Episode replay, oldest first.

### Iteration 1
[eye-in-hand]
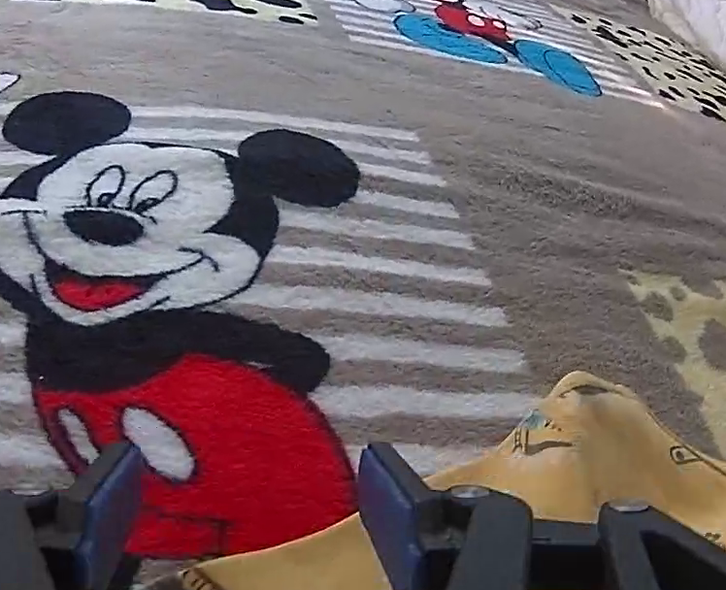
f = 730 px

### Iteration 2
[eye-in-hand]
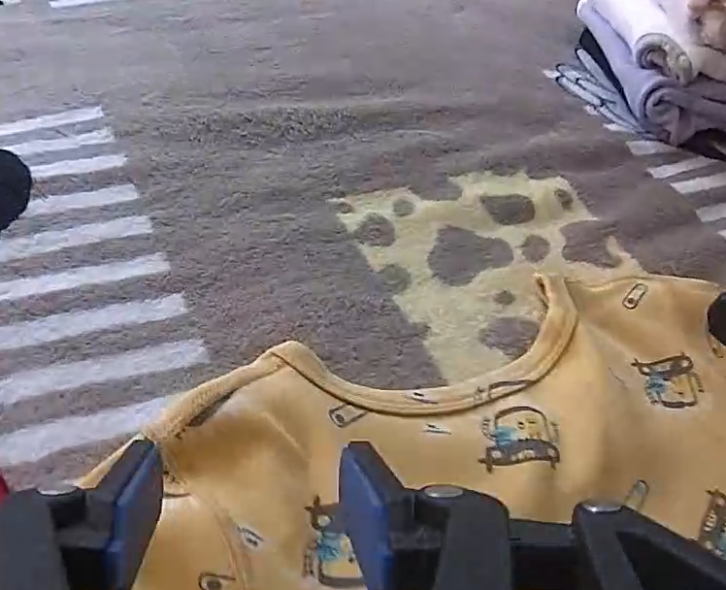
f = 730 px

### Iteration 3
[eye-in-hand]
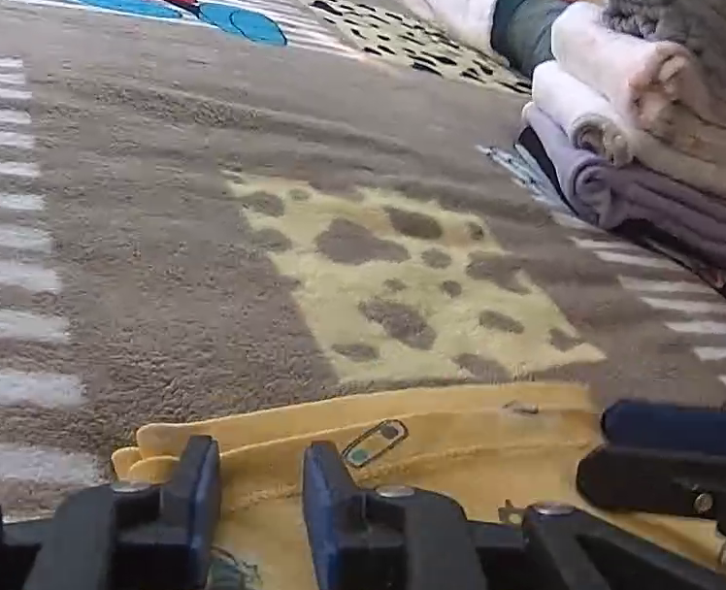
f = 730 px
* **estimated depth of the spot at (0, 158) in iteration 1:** 28 centimetres
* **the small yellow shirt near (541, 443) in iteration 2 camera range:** 25 centimetres
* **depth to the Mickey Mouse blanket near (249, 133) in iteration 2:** 35 centimetres
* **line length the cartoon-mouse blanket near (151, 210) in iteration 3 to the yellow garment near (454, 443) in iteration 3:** 14 centimetres
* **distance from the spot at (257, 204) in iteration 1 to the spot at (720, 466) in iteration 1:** 21 centimetres
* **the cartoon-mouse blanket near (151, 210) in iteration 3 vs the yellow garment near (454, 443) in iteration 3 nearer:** the yellow garment
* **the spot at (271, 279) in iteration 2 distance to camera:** 29 centimetres
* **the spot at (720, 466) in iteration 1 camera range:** 24 centimetres
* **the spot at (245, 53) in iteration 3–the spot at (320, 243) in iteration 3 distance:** 24 centimetres
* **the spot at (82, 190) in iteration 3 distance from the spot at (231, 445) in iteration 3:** 14 centimetres
